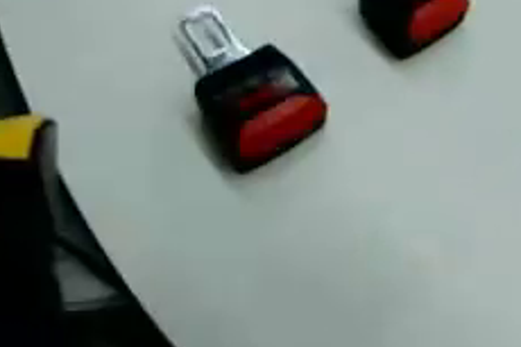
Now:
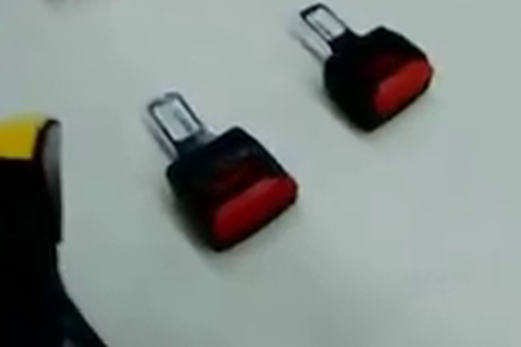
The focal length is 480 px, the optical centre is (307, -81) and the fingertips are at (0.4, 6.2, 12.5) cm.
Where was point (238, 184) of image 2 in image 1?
[266, 103]
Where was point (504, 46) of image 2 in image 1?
out of view
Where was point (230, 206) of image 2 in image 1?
[256, 125]
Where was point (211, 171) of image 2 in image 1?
[240, 89]
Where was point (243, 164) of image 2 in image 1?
[272, 82]
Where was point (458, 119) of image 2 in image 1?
[492, 55]
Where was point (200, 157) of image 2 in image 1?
[229, 74]
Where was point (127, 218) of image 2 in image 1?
[151, 136]
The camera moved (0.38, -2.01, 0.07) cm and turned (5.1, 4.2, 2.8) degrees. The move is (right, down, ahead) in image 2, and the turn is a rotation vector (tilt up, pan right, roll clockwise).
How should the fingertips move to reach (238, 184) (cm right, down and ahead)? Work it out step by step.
Match in image 1: (266, 103)
Lens distortion: too large to triangulate
Estimated depth ~ 18.7 cm
Right of the camera ~ -3.0 cm
Down from the camera ~ 11.7 cm
From the fingertips = (right, down, depth) - fingertips = (-3.0, 11.7, 18.7) - (0.4, 6.2, 12.5) = (-3.4, 5.5, 6.2) cm
If I closed now, would that point be between the fingertips? no
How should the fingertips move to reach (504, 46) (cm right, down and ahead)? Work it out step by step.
Match in image 1: out of view, so can't triangulate
Estimated depth ~ 30.3 cm
Right of the camera ~ 13.5 cm
Down from the camera ~ 8.7 cm
From the fingertips = (right, down, depth) - fingertips = (13.5, 8.7, 30.3) - (0.4, 6.2, 12.5) = (13.1, 2.5, 17.8) cm
If I closed now, would that point be between the fingertips? no
